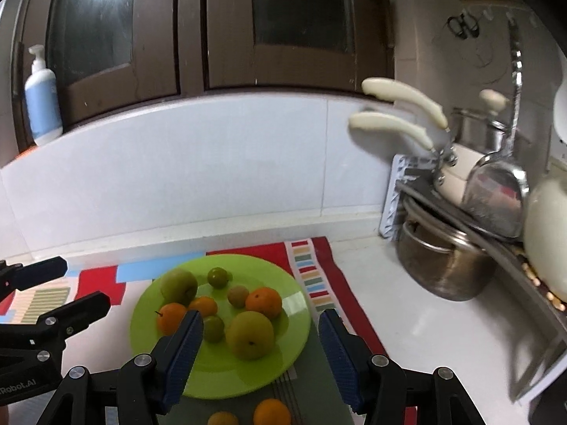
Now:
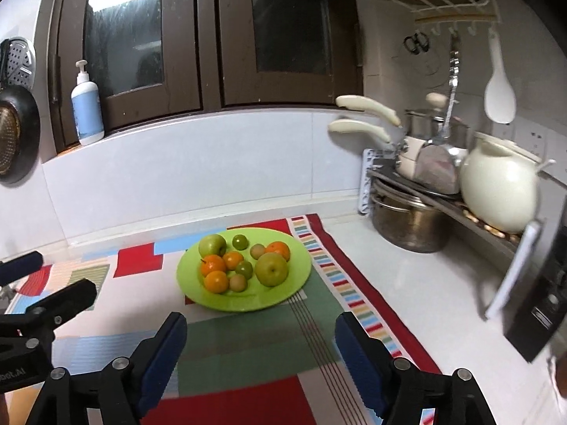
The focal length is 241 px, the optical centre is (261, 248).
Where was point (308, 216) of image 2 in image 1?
[314, 241]
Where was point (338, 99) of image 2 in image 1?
[365, 84]
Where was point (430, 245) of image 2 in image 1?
[466, 293]
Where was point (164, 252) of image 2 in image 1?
[127, 279]
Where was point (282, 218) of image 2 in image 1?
[279, 242]
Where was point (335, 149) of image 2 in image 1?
[354, 151]
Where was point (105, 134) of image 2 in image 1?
[64, 131]
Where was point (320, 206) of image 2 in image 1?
[331, 226]
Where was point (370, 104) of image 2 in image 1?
[407, 93]
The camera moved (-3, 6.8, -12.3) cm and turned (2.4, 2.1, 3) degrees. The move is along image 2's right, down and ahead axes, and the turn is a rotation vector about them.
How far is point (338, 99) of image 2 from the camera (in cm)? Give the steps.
Same point in image 1: (365, 84)
Lens distortion: too large to triangulate
Depth ≈ 37.9 cm
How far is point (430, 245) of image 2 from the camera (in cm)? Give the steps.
Same point in image 1: (466, 293)
Lens distortion: too large to triangulate
Depth ≈ 39.7 cm
